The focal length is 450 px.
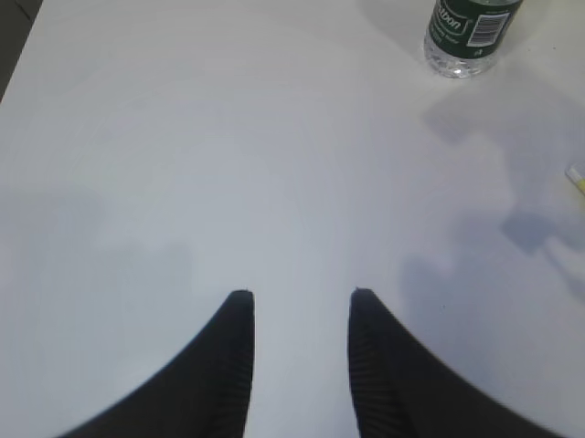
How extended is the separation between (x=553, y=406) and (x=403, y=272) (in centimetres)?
12.0

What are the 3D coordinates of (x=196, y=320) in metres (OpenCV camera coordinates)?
(-0.067, 0.080, 0.310)

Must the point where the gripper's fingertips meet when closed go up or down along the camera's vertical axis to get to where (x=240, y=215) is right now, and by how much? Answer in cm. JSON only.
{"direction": "up", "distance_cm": 2.4}

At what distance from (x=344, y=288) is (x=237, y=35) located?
0.809 feet

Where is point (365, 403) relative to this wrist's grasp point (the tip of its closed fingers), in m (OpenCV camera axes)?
(0.014, 0.012, -0.020)

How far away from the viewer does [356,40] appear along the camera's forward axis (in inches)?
15.69

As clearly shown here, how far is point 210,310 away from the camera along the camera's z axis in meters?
0.312

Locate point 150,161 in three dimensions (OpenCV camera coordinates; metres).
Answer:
(-0.113, -0.035, 0.359)

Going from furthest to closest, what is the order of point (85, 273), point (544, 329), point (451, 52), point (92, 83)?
point (92, 83) → point (451, 52) → point (85, 273) → point (544, 329)

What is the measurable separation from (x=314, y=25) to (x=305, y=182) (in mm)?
158

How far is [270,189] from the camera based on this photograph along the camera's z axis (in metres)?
0.346

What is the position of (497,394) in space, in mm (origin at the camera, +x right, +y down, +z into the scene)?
(129, 119, 286)

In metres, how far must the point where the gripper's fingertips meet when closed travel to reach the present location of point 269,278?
0.201

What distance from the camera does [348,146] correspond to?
35.8 cm

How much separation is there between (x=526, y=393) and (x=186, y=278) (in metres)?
0.235

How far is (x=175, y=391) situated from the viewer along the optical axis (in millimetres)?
73

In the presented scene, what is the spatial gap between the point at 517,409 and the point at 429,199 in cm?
14.8

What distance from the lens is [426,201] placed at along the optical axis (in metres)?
0.337

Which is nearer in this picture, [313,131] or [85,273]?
[85,273]

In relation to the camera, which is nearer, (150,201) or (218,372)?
(218,372)

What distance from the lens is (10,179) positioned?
1.177 ft

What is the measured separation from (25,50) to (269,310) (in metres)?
0.326

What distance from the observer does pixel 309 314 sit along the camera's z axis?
12.15 inches

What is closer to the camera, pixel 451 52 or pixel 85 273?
pixel 85 273

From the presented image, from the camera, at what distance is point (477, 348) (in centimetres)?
29.6

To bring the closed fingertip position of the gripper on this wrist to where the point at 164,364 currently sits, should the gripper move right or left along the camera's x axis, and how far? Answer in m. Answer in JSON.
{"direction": "left", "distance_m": 0.087}

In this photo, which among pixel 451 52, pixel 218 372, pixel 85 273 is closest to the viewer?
pixel 218 372
